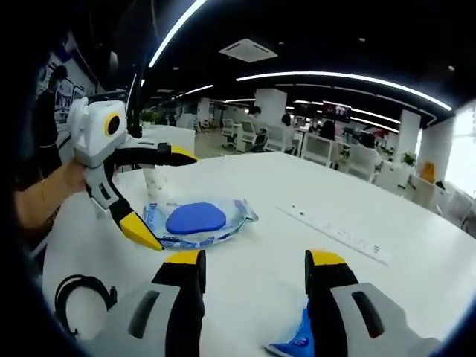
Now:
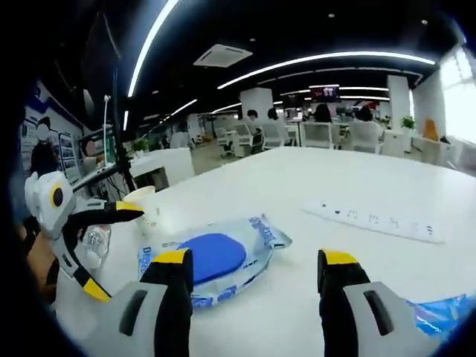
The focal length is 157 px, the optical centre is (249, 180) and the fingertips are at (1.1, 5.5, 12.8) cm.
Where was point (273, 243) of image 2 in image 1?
[245, 216]
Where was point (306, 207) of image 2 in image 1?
[279, 204]
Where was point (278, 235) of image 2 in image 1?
[250, 213]
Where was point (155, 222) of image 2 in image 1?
[161, 186]
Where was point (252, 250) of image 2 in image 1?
[231, 219]
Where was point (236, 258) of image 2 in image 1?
[218, 221]
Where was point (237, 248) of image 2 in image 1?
[220, 214]
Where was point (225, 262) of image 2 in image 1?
[210, 222]
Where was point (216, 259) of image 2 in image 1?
[204, 219]
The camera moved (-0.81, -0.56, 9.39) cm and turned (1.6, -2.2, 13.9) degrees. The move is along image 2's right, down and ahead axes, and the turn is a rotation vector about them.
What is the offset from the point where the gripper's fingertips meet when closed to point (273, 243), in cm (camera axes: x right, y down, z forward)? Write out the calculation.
Match in image 1: (245, 216)
Lens distortion: too large to triangulate
Depth ≈ 18.3 cm
Right of the camera ≈ 3.0 cm
Down from the camera ≈ 7.9 cm
From the fingertips = (right, down, depth) - fingertips = (3.0, 7.9, 18.3) - (1.1, 5.5, 12.8) = (1.9, 2.4, 5.5) cm
Would closing now pinch that exact spot? no
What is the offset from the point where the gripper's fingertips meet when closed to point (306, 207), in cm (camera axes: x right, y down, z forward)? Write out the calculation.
Match in image 1: (279, 204)
Lens distortion: too large to triangulate
Depth ≈ 30.1 cm
Right of the camera ≈ 11.7 cm
Down from the camera ≈ 5.6 cm
From the fingertips = (right, down, depth) - fingertips = (11.7, 5.6, 30.1) - (1.1, 5.5, 12.8) = (10.6, 0.1, 17.3) cm
Would closing now pinch that exact spot? no
